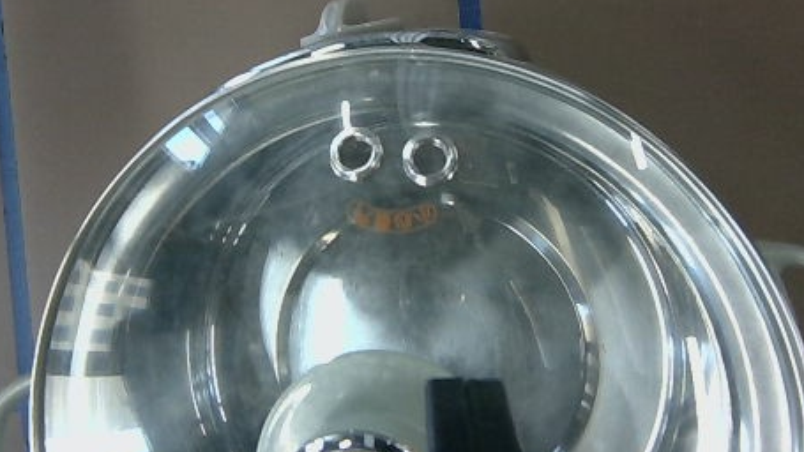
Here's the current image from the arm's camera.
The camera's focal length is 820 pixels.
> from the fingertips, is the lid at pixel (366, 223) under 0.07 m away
No.
